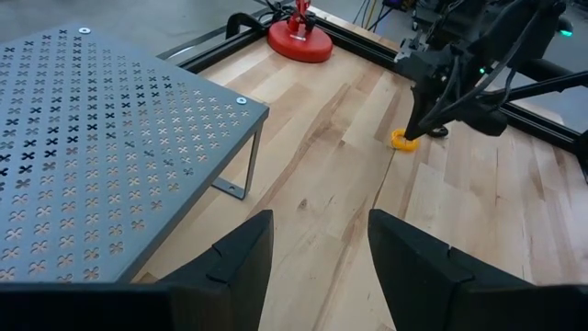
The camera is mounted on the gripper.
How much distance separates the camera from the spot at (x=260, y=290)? 84 millimetres
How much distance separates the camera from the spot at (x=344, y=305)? 303 millimetres
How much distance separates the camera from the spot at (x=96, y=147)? 197 millimetres
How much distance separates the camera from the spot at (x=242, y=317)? 65 millimetres
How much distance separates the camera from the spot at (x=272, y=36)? 627 millimetres
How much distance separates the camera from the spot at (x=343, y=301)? 306 millimetres
